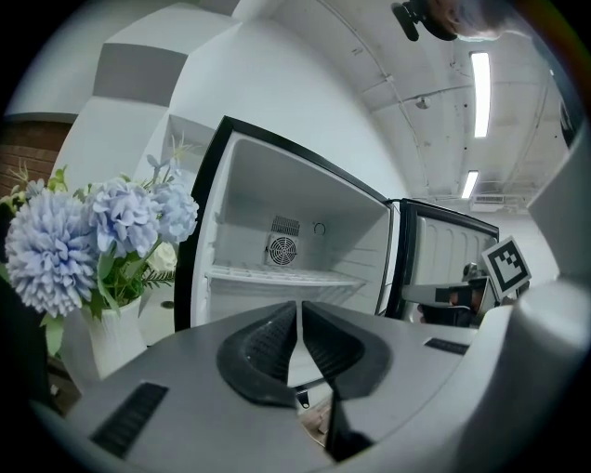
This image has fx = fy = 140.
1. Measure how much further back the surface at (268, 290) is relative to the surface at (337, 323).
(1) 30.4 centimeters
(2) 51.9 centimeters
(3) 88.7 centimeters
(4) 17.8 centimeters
1
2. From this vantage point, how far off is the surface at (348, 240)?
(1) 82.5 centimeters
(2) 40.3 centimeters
2
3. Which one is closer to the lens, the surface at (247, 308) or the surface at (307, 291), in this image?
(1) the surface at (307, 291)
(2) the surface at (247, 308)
2
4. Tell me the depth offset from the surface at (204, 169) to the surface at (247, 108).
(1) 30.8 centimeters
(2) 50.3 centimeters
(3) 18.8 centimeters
1
